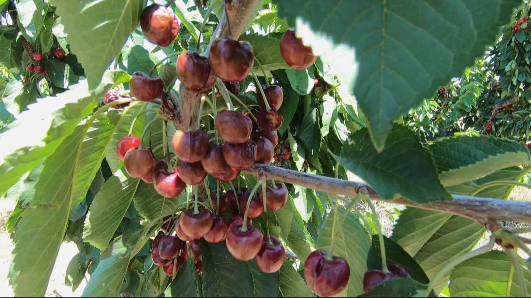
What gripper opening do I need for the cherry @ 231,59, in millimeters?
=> 26 millimeters
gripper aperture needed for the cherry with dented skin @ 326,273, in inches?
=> 0.9 inches
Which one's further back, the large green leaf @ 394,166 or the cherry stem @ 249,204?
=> The cherry stem
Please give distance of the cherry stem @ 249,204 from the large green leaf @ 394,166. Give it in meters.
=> 0.095 meters
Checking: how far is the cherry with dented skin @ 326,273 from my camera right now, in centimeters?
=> 23.1 centimeters
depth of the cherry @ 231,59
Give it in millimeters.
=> 232 millimeters
